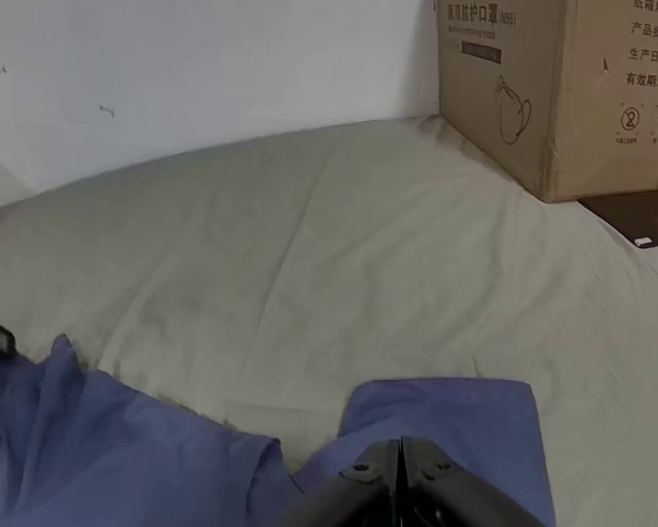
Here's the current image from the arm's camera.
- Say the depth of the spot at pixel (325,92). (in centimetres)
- Roughly 105 centimetres
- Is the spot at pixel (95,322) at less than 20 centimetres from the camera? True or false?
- False
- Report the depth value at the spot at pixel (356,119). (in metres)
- Roughly 1.10 metres
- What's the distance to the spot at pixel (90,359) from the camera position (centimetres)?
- Roughly 44 centimetres
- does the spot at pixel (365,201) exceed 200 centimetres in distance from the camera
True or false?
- False
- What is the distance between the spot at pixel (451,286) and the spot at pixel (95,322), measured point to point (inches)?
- Roughly 18 inches
